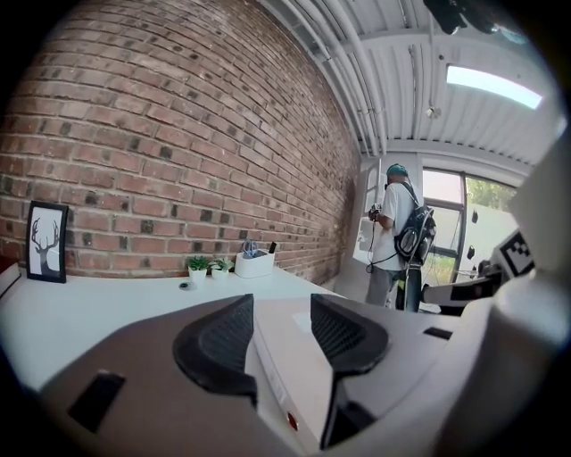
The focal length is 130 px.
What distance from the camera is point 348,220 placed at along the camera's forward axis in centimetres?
199.6

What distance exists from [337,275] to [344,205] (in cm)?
106.5

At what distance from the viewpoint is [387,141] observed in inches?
75.49

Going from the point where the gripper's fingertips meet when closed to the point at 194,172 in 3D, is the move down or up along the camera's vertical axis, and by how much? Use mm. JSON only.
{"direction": "up", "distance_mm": 248}

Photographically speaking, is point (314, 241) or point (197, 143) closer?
point (197, 143)

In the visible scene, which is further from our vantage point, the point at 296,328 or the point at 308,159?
the point at 308,159

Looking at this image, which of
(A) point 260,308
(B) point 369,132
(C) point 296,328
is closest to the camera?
(C) point 296,328

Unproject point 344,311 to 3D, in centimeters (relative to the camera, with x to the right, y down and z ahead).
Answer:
(3.4, 4.8, 6.8)

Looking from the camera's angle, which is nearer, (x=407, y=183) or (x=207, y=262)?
(x=207, y=262)

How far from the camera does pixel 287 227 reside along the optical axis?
0.848 meters

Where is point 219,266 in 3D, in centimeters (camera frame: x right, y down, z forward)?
(-23.9, 13.4, 44.5)

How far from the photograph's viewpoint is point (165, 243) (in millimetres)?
357

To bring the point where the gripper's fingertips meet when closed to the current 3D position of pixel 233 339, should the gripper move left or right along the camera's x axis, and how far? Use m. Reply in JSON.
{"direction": "left", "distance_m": 0.040}

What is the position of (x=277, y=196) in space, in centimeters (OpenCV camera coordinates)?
(-4.4, -17.8, 73.0)

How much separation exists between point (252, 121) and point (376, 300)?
1411mm

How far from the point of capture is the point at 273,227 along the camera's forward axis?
2.452ft

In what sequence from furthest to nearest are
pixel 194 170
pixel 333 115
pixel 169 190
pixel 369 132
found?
pixel 369 132, pixel 333 115, pixel 194 170, pixel 169 190

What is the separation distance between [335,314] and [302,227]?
0.923 metres

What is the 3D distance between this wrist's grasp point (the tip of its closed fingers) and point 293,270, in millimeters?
927

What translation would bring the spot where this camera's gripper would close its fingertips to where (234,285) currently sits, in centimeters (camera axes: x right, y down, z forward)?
(-19.5, 15.1, 34.2)

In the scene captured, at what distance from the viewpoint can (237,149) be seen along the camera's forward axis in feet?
1.631

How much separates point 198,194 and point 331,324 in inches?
20.36

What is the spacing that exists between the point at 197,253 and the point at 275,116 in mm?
765

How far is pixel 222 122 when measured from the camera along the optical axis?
1.371 ft

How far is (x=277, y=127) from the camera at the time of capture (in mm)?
627

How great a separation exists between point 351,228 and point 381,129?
1470 millimetres

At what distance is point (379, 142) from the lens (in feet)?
5.657
